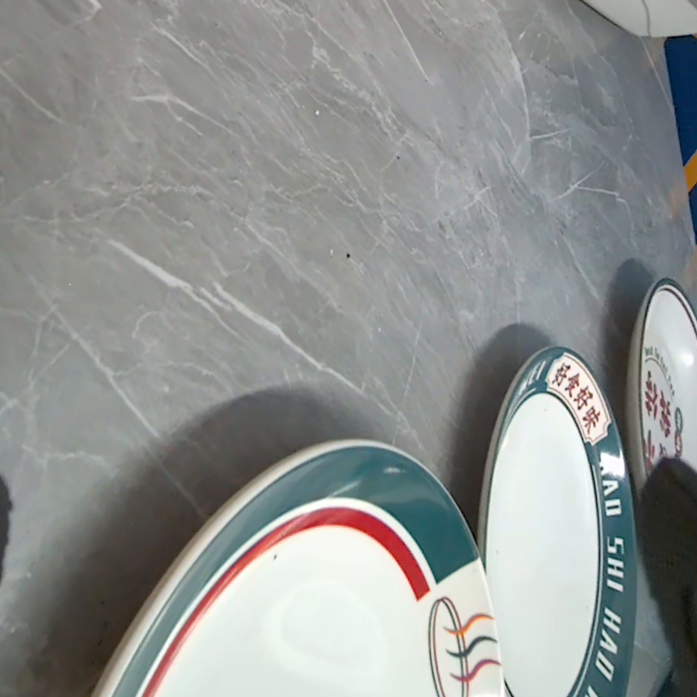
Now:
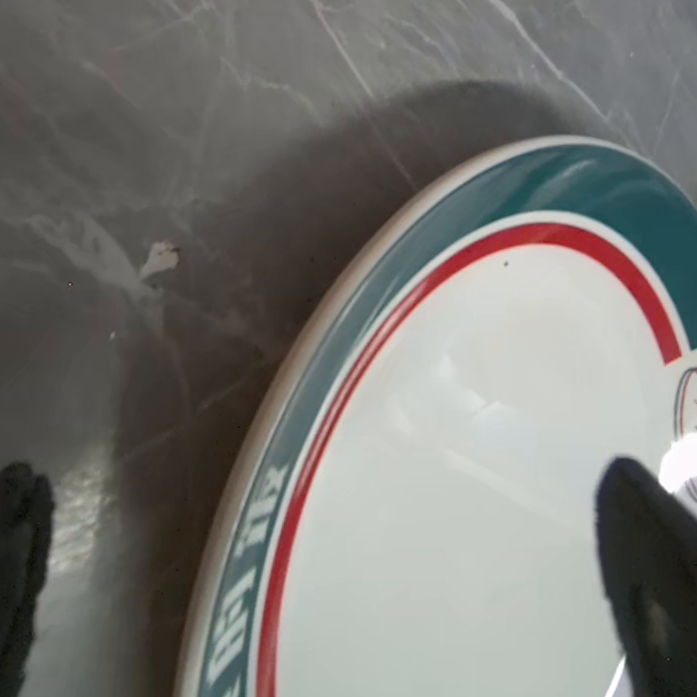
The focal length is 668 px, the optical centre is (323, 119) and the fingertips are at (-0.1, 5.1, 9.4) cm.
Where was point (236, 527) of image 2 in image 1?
out of view
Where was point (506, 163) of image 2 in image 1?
[266, 489]
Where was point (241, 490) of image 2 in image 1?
out of view
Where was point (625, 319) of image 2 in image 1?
[383, 569]
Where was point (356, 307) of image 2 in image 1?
[150, 642]
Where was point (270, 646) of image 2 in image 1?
out of view
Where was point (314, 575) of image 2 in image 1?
out of view
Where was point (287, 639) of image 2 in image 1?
out of view
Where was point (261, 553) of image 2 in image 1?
out of view
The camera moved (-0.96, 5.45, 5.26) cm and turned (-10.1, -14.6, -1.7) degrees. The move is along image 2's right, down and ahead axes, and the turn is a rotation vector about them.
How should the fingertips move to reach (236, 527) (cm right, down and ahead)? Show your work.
Match in image 1: out of view, so can't triangulate
Depth by eye ≈ 10.7 cm
Right of the camera ≈ -1.4 cm
Down from the camera ≈ 6.1 cm
Offset = (right, down, depth) - fingertips = (-1.4, 6.1, 10.7) - (-0.1, 5.1, 9.4) = (-1.3, 1.0, 1.3) cm
Between the fingers? maybe
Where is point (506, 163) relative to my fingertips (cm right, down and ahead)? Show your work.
Match in image 1: (266, 489)
Lens distortion: small, but non-square pixels can throw off triangulation
Depth by eye ≈ 15.0 cm
Right of the camera = (x - centre x) · depth / focal length = (506 - 323) · 15.0 / 668 = 4.1 cm
Down from the camera = (y - centre y) · depth / focal length = (163 - 119) · 15.0 / 668 = 1.0 cm
Offset = (right, down, depth) - fingertips = (4.1, 1.0, 15.0) - (-0.1, 5.1, 9.4) = (4.2, -4.1, 5.6) cm
Between the fingers? no
